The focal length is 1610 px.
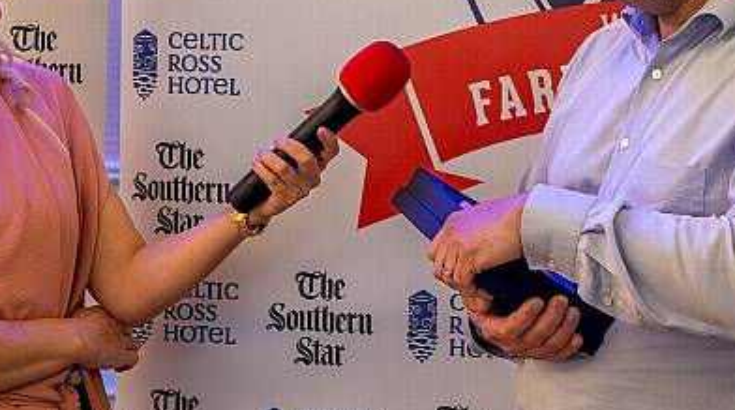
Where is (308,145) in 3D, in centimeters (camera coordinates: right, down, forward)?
(-9, -9, 232)

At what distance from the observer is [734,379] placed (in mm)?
2037

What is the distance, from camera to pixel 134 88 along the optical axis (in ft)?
8.91

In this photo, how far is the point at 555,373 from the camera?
7.05ft

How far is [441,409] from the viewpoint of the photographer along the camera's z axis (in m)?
2.65

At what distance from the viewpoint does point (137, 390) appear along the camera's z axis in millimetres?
2765

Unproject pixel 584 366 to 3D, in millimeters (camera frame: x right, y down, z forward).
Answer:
(283, 210, 2113)

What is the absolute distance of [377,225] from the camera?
2.65 m

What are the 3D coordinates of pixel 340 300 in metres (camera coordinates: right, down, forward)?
(-0.05, 0.16, 2.68)

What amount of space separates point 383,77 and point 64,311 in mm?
640

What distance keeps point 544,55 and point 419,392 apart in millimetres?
589

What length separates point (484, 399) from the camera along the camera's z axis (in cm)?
264

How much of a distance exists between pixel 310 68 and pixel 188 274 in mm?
416

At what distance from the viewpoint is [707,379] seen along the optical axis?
2.04 metres

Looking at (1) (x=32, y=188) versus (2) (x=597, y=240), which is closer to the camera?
(2) (x=597, y=240)

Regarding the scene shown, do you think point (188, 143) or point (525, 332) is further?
point (188, 143)

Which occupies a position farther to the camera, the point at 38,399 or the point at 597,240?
the point at 38,399

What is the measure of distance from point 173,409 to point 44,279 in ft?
1.59

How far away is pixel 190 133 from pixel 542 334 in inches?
34.9

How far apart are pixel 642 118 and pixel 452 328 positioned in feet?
2.15

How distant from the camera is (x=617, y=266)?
190 centimetres
